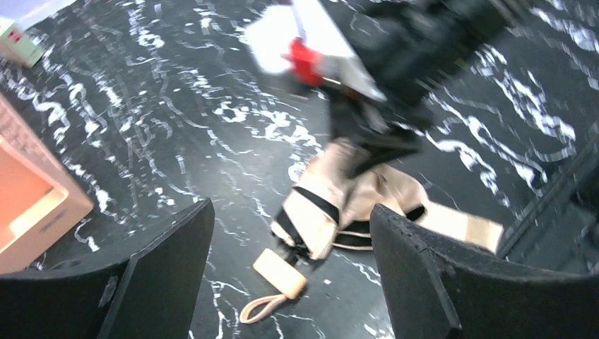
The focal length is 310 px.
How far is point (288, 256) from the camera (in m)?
0.318
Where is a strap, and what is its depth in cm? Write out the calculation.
Position in the image: (273, 300)
Edges: (239, 318), (284, 296)
Apparent size = sqrt((284 - 239)^2 + (318 - 296)^2) = 50 px
Actual size: about 5.0 cm
Depth = focal length * actual size / apparent size = 310 * 5.0 / 50 = 31.0 cm
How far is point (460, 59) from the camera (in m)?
0.192
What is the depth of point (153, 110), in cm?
40.6
